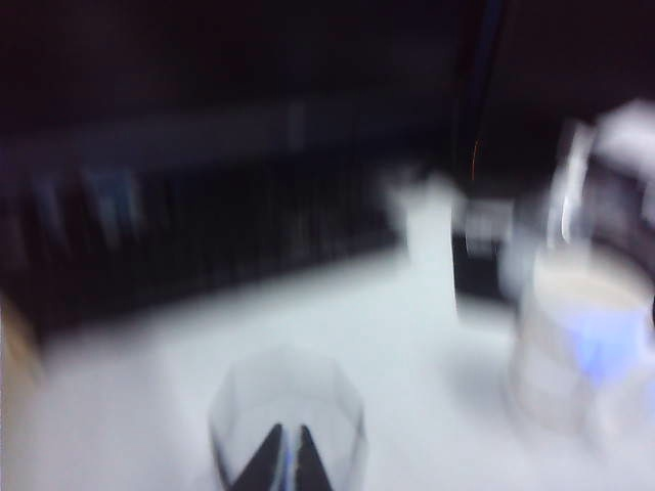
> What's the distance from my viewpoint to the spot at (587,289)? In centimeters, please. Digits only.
36.3
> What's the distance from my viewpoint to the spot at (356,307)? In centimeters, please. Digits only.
51.1
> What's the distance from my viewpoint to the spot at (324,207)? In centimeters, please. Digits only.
59.8
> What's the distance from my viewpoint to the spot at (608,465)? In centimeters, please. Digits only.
36.6
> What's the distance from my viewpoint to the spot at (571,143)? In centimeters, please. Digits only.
73.8
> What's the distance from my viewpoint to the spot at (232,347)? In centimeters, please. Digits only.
44.5
